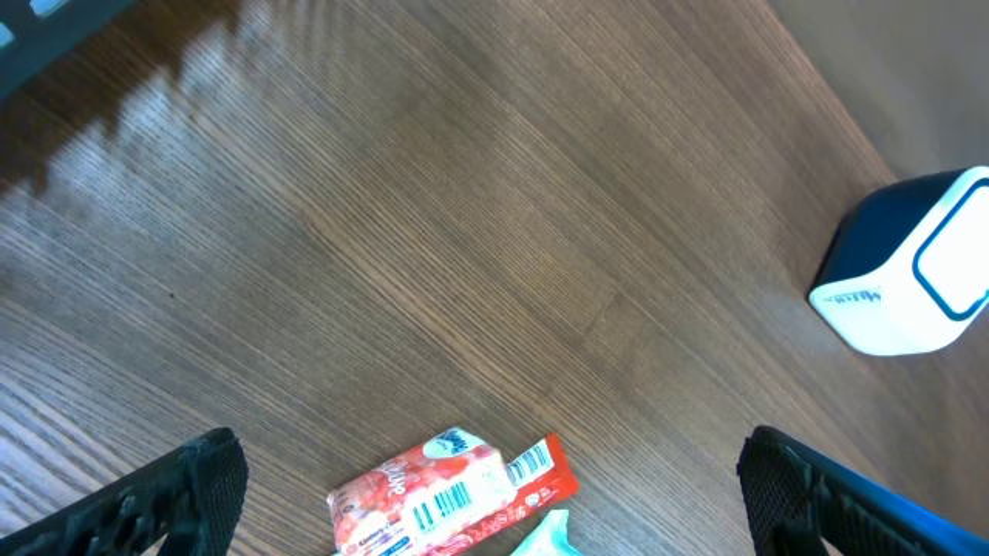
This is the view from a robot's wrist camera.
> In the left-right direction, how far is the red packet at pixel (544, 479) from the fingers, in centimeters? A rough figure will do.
Right by 3 centimeters
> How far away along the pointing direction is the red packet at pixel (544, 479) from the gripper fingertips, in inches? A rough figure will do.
5 inches
